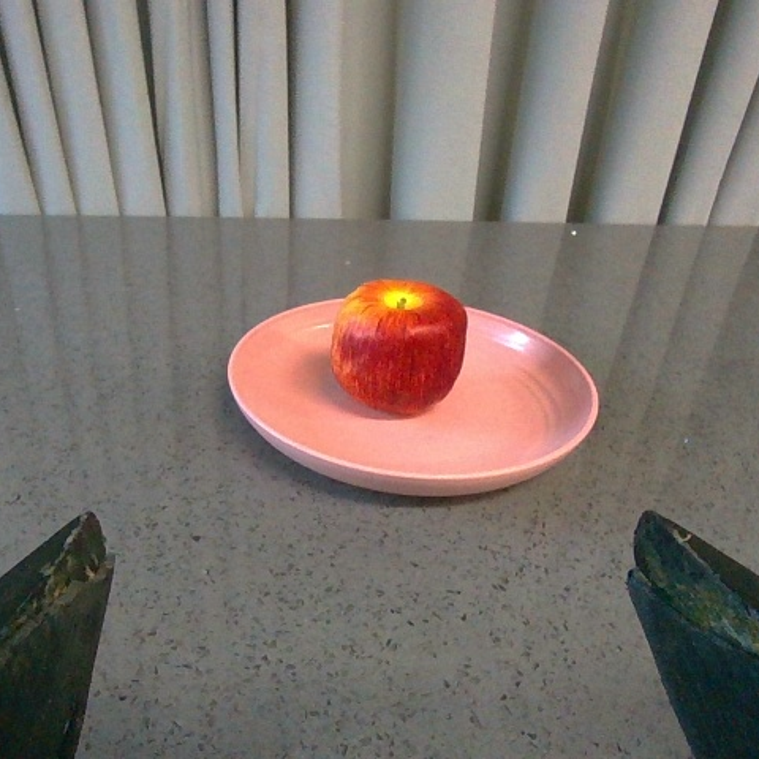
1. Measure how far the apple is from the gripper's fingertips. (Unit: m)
Around 0.21 m, I'd say.
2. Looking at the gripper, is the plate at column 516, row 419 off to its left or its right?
Pretty sure it's right.
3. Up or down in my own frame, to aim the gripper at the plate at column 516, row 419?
Move the gripper down.
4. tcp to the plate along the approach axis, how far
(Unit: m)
The plate is 0.21 m ahead.
